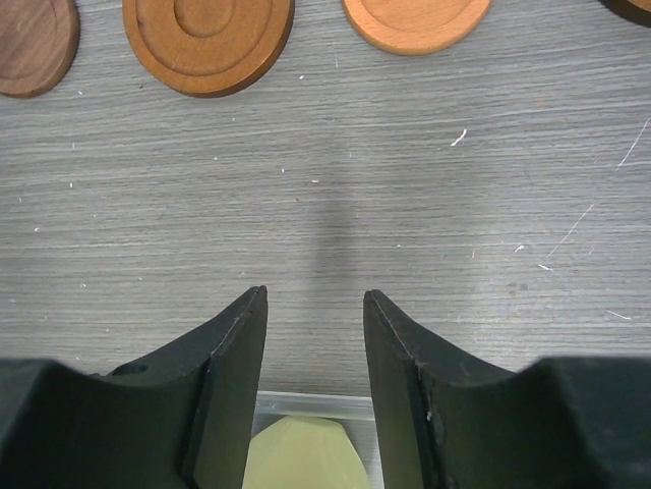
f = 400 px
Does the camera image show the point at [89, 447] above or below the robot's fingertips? Below.
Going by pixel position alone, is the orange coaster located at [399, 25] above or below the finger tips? Above.
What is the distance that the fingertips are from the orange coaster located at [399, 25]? Approximately 0.172 metres.
